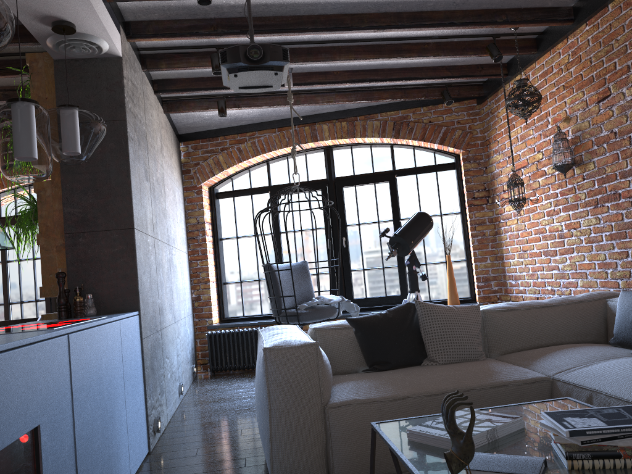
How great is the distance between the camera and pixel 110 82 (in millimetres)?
3370

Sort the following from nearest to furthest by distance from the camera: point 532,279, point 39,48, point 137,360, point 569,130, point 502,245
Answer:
point 137,360 → point 39,48 → point 569,130 → point 532,279 → point 502,245

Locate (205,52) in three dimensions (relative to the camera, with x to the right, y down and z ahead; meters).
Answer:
(-0.84, -1.43, 4.15)

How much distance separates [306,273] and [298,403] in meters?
2.40

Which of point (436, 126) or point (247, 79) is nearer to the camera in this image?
point (247, 79)

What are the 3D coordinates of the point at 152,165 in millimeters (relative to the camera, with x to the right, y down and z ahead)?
(-1255, -576, 4209)

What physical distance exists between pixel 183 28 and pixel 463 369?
2761mm

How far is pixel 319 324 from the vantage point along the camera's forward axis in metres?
3.37

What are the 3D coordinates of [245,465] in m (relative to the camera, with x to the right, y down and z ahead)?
(-0.37, 1.18, 2.86)

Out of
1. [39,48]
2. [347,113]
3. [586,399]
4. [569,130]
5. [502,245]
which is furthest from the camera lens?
[347,113]

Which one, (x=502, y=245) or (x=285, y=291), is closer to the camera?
(x=285, y=291)

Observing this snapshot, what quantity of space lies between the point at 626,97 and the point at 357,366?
8.15ft

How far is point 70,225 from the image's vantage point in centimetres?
328

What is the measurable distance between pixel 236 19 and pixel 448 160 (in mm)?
40885

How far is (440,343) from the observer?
303 cm

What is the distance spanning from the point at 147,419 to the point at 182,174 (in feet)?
11.8

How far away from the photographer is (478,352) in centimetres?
309

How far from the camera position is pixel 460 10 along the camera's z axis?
12.7 ft

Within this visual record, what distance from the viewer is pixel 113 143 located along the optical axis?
3343 millimetres

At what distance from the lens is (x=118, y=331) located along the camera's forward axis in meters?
2.76

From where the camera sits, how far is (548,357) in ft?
9.68

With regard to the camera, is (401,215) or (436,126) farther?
(401,215)

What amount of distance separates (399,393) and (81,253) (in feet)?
6.65
